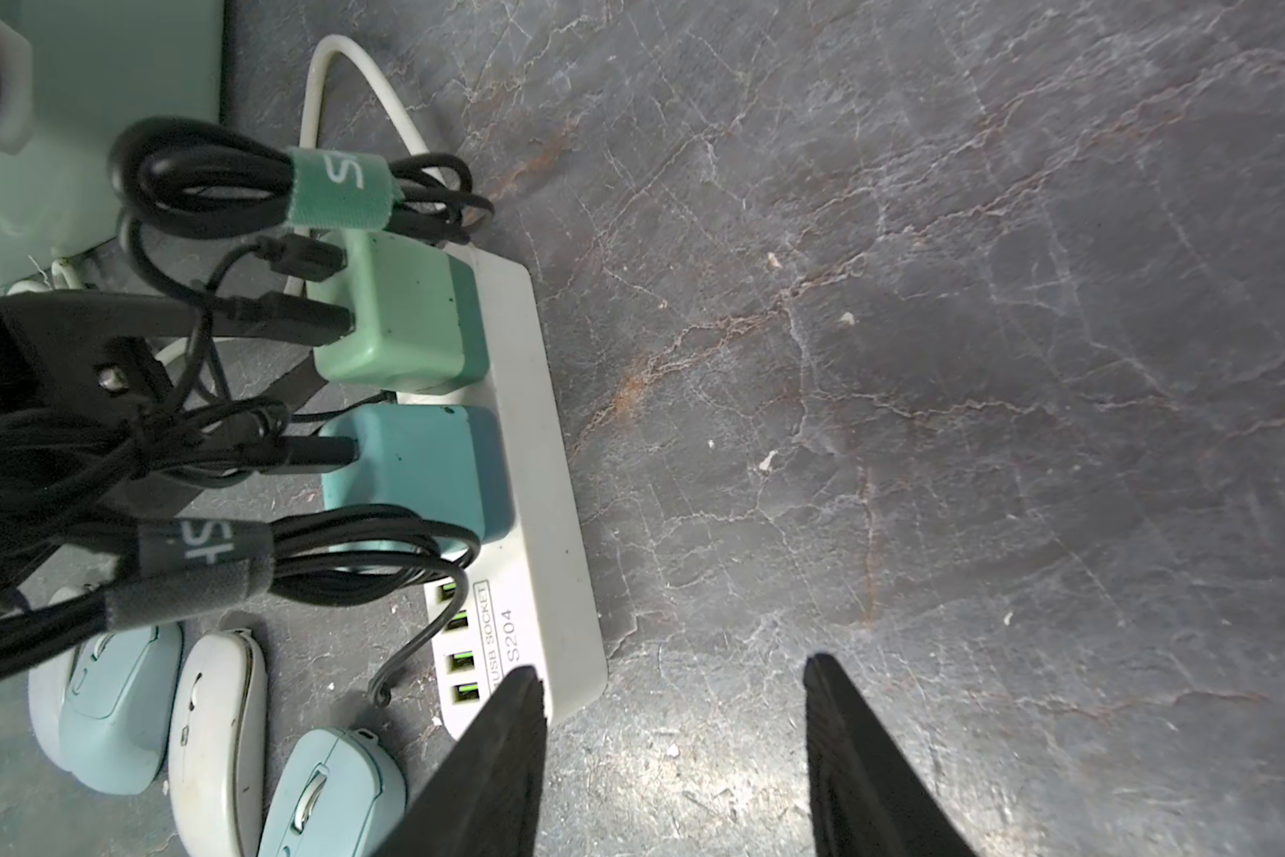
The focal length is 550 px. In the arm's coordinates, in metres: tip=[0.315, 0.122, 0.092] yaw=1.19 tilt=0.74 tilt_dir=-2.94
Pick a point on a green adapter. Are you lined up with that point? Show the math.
Green adapter: at (410, 347)
Spot straight below the gripper: (795, 612)
Error right in the image ≈ -0.090 m
Error up in the image ≈ 0.073 m
Image right, in the arm's axes = (cos(yaw), sin(yaw)) = (cos(1.19), sin(1.19)) = (0.372, 0.928)
Image up, in the arm's axes = (-sin(yaw), cos(yaw)) = (-0.928, 0.372)
Move = error right × image right + error up × image up = -0.090 × (0.372, 0.928) + 0.073 × (-0.928, 0.372) = (-0.101, -0.056) m
Target = tip + move = (0.315, 0.122) + (-0.101, -0.056) = (0.214, 0.066) m
Distance to move = √((-0.101)² + (-0.056)²) = 0.115 m
Lined up (within 0.02 m)? 0.115 ≥ 0.02, so no
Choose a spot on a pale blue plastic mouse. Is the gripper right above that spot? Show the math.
Pale blue plastic mouse: at (114, 724)
Spot straight below the gripper: (795, 612)
Error right in the image ≈ -0.373 m
Error up in the image ≈ -0.090 m
Image right, in the arm's axes = (cos(yaw), sin(yaw)) = (cos(1.19), sin(1.19)) = (0.372, 0.928)
Image up, in the arm's axes = (-sin(yaw), cos(yaw)) = (-0.928, 0.372)
Move = error right × image right + error up × image up = -0.373 × (0.372, 0.928) + (-0.090) × (-0.928, 0.372) = (-0.055, -0.380) m
Target = tip + move = (0.315, 0.122) + (-0.055, -0.380) = (0.260, -0.258) m
Distance to move = √((-0.055)² + (-0.380)²) = 0.384 m
Lined up (within 0.02 m)? 0.384 ≥ 0.02, so no
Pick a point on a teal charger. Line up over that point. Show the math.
Teal charger: at (432, 460)
Spot straight below the gripper: (795, 612)
Error right in the image ≈ -0.085 m
Error up in the image ≈ 0.042 m
Image right, in the arm's axes = (cos(yaw), sin(yaw)) = (cos(1.19), sin(1.19)) = (0.372, 0.928)
Image up, in the arm's axes = (-sin(yaw), cos(yaw)) = (-0.928, 0.372)
Move = error right × image right + error up × image up = -0.085 × (0.372, 0.928) + 0.042 × (-0.928, 0.372) = (-0.071, -0.063) m
Target = tip + move = (0.315, 0.122) + (-0.071, -0.063) = (0.244, 0.059) m
Distance to move = √((-0.071)² + (-0.063)²) = 0.095 m
Lined up already (within 0.02 m)? 0.095 ≥ 0.02, so no
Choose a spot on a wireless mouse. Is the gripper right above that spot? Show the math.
Wireless mouse: at (218, 711)
Spot straight below the gripper: (795, 612)
Error right in the image ≈ -0.280 m
Error up in the image ≈ -0.068 m
Image right, in the arm's axes = (cos(yaw), sin(yaw)) = (cos(1.19), sin(1.19)) = (0.372, 0.928)
Image up, in the arm's axes = (-sin(yaw), cos(yaw)) = (-0.928, 0.372)
Move = error right × image right + error up × image up = -0.280 × (0.372, 0.928) + (-0.068) × (-0.928, 0.372) = (-0.041, -0.285) m
Target = tip + move = (0.315, 0.122) + (-0.041, -0.285) = (0.274, -0.163) m
Distance to move = √((-0.041)² + (-0.285)²) = 0.288 m
Lined up (within 0.02 m)? 0.288 ≥ 0.02, so no
